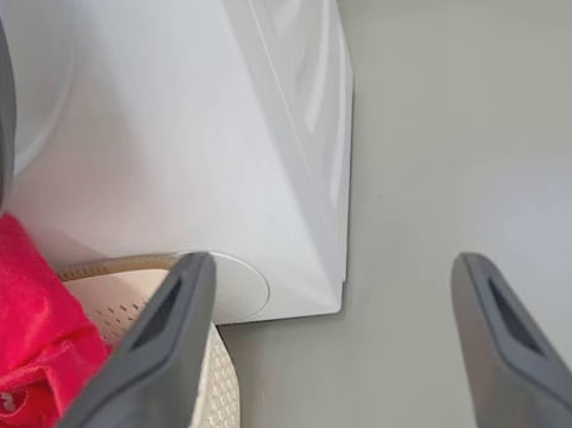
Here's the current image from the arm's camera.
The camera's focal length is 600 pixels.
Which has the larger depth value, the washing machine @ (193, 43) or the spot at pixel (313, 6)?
The spot at pixel (313, 6) lies farther out.
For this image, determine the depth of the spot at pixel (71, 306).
I'd say 49.7 centimetres.
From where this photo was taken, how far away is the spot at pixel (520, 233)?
The depth is 61.5 centimetres.
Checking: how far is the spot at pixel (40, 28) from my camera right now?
Somewhere near 40.3 centimetres.
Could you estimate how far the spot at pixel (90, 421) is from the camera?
Estimated at 7.2 centimetres.
